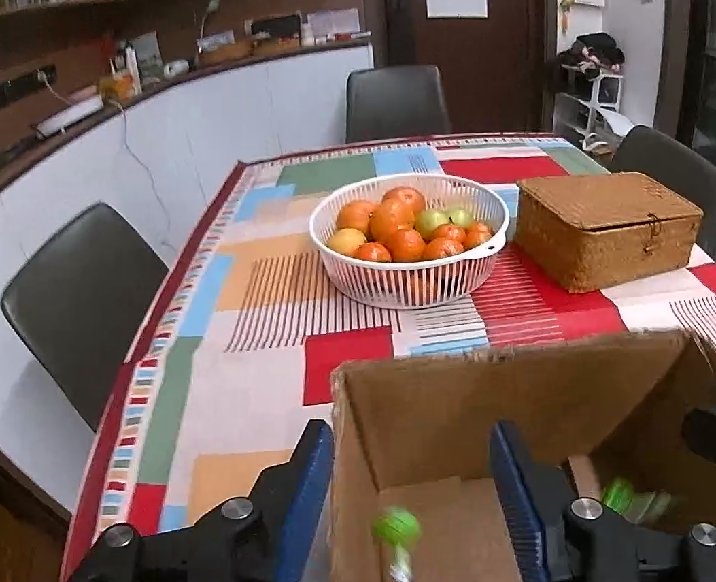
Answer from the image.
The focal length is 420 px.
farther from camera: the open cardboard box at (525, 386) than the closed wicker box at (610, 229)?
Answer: No
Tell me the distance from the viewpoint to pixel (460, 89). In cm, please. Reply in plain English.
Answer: Measured from the camera, pixel (460, 89) is 213.4 centimetres away.
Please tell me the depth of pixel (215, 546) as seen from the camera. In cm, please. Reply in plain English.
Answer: Relative to the camera, pixel (215, 546) sits at a depth of 6.8 centimetres.
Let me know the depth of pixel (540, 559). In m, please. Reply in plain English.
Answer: The camera is separated from pixel (540, 559) by 0.063 metres.
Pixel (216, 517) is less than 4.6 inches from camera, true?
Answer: Yes
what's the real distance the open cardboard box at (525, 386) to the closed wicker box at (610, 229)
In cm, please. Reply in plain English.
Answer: From the open cardboard box at (525, 386) to the closed wicker box at (610, 229) it is 30.7 centimetres.
